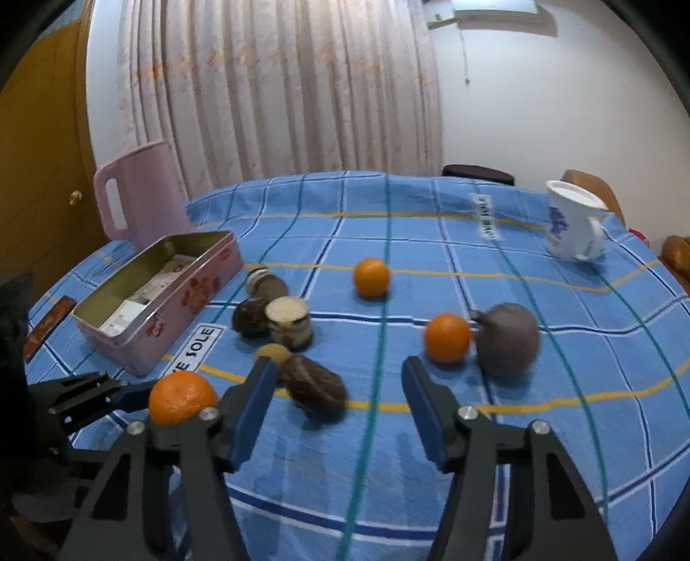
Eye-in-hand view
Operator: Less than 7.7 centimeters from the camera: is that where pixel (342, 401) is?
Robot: Nope.
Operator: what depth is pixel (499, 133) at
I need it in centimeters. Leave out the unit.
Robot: 171.6
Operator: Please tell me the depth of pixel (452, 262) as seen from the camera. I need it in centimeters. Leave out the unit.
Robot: 27.6
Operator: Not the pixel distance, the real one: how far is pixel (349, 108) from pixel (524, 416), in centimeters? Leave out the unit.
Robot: 168.1
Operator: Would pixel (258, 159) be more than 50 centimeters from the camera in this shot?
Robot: Yep.
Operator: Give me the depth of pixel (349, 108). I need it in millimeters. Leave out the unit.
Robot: 1299
